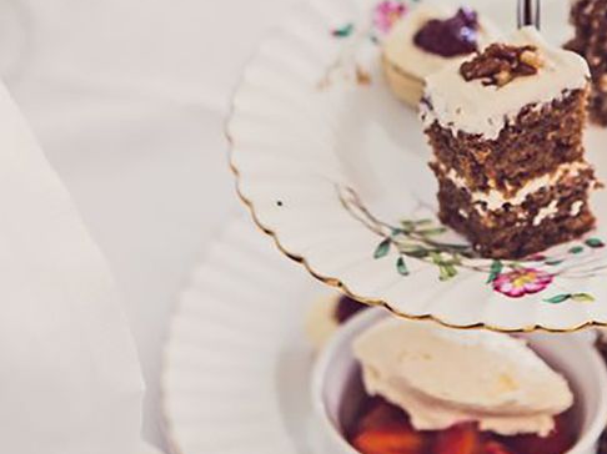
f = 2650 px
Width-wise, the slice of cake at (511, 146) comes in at 0.047m.
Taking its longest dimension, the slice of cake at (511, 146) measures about 0.067m.
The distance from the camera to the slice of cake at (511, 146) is 0.831m.
